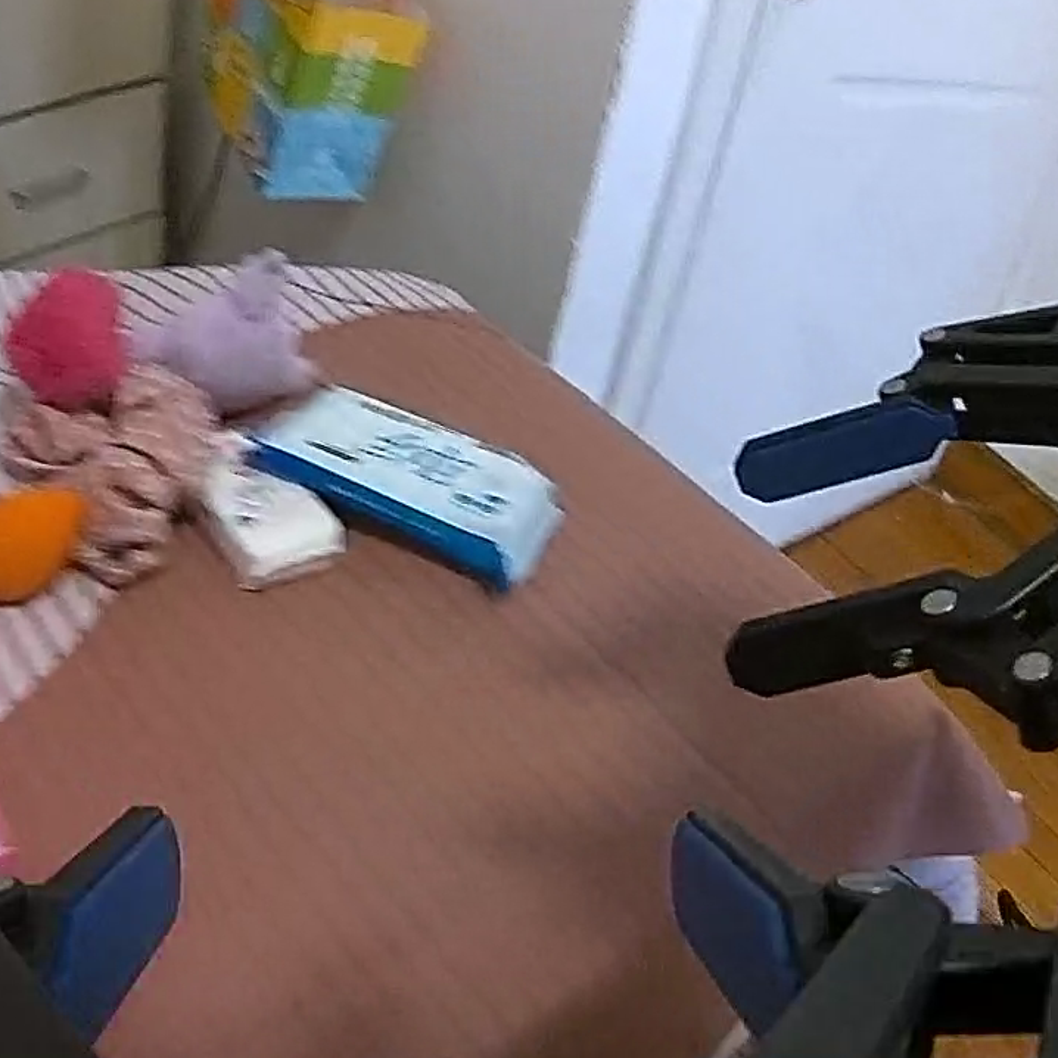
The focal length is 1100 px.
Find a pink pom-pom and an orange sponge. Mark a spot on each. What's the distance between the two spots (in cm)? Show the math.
Pink pom-pom: at (62, 344), depth ≈ 42.6 cm
Orange sponge: at (21, 537), depth ≈ 39.5 cm
Offset across the image ≈ 8.0 cm
Depth offset = 42.6 − 39.5 = 3.1 cm
Straight-line distance = √(offset across the image² + depth offset²) = √(8.0² + 3.1²) = 8.6 cm
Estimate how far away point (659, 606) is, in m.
0.471
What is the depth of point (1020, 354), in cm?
25.0
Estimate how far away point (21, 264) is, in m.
1.255
